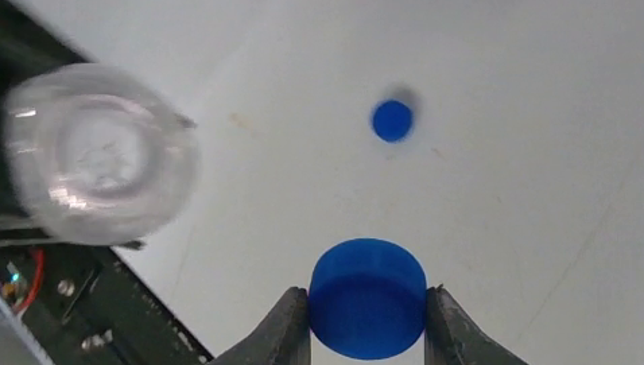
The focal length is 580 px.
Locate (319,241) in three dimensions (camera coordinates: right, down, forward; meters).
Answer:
(-0.001, 0.046, 0.451)

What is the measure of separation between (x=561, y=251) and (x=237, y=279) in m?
0.25

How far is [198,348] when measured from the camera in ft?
1.60

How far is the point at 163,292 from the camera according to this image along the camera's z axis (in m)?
0.51

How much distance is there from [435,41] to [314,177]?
138 millimetres

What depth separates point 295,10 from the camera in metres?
0.49

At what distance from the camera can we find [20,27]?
0.25m

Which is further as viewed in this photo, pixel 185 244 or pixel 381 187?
pixel 185 244

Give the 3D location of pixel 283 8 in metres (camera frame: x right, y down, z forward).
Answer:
(-0.030, -0.142, 0.491)

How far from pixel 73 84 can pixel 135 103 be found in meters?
0.02

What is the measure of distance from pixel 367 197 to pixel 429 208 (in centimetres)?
4.9

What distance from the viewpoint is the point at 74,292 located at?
545 millimetres

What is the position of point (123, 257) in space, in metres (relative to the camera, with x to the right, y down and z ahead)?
(-0.177, 0.069, 0.533)

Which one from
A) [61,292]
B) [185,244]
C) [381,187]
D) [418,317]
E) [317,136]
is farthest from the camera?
[61,292]

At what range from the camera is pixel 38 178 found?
18.2 centimetres

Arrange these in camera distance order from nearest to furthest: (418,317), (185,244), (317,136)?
(418,317) → (317,136) → (185,244)

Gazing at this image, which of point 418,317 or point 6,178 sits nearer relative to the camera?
point 418,317

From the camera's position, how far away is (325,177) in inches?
17.96

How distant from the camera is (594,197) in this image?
36.8 centimetres

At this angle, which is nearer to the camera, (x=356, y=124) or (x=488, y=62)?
(x=488, y=62)

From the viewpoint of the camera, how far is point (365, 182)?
440 mm

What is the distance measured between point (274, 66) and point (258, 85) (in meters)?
0.02

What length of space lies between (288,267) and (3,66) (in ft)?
0.81
